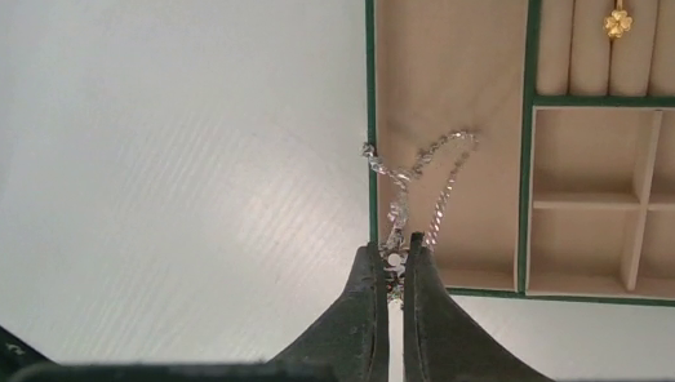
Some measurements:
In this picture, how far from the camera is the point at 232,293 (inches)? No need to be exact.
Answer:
Around 12 inches
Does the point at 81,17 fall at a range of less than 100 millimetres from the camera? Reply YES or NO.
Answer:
NO
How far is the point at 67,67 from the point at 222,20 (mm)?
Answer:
Around 86 millimetres
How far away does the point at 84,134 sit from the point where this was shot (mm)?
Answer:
Around 298 millimetres
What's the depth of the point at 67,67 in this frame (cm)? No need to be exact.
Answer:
Around 29 centimetres
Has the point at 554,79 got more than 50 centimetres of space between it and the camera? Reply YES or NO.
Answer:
NO
